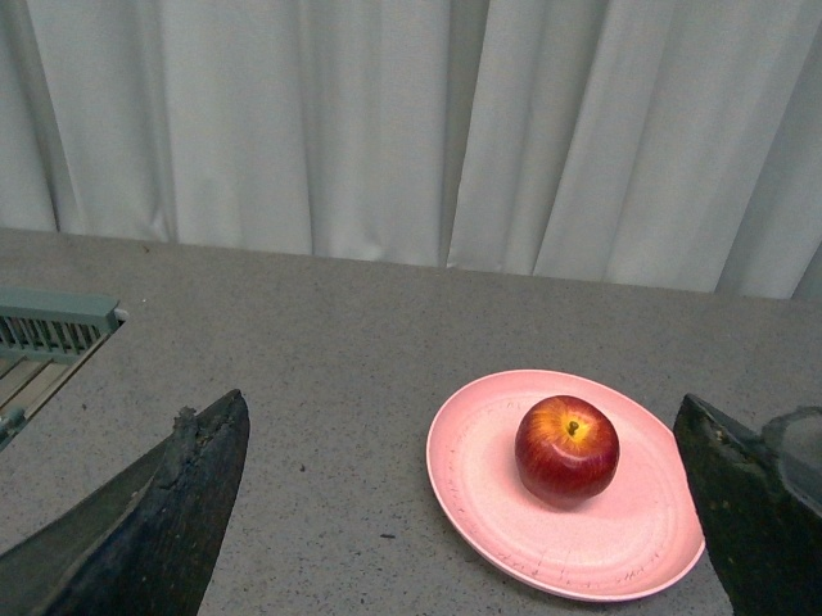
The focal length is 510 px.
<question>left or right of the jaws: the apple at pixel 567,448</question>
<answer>To center on the apple at pixel 567,448, the arm must translate right.</answer>
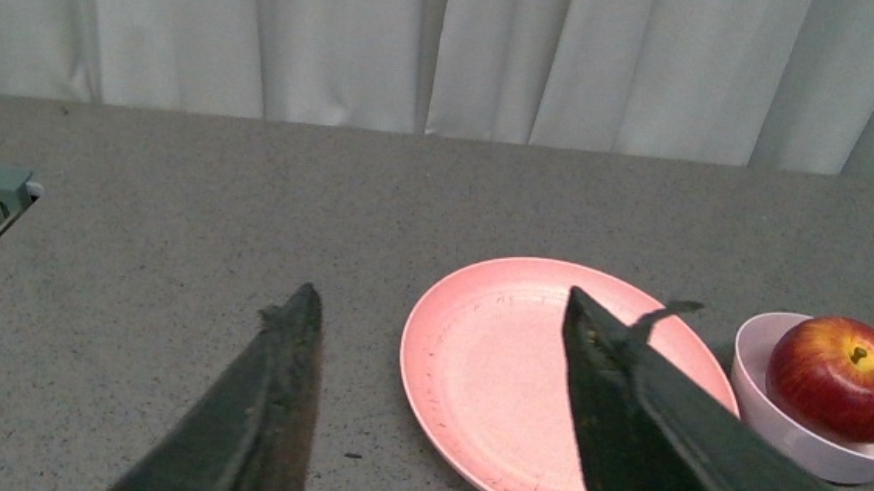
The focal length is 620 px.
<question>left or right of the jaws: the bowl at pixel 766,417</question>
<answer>To center on the bowl at pixel 766,417, the arm must translate right.</answer>
